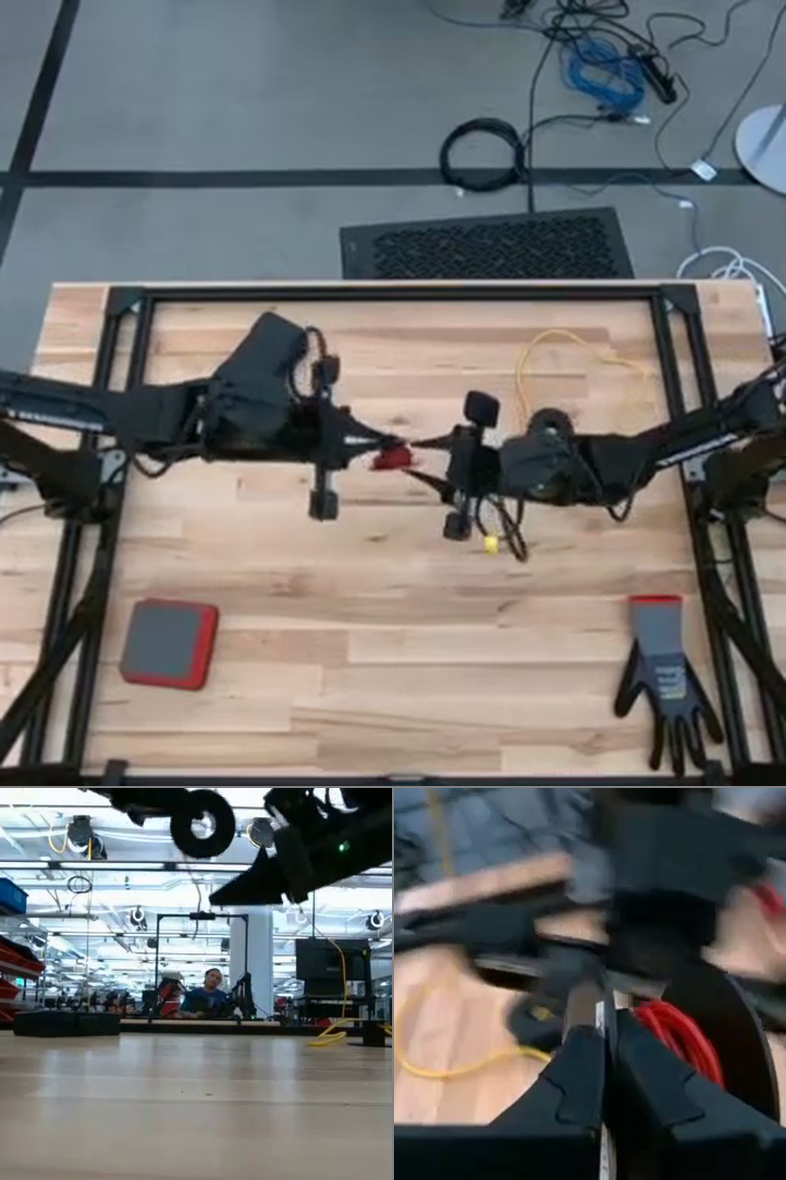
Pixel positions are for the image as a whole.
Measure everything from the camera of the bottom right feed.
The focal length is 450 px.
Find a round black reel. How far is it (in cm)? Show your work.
Pixel: (736, 1019)
Edges: (684, 969), (778, 1104)
Size in pixels = √((778 - 684)² + (1104 - 969)²) = 165 px
Physical size ≈ 4.7 cm
Distance from the camera = focal length · physical size / size in pixels = 450 · 4.7 / 165 = 12.8 cm
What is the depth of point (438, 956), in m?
0.62
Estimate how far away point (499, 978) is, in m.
0.24
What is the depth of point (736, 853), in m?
0.16
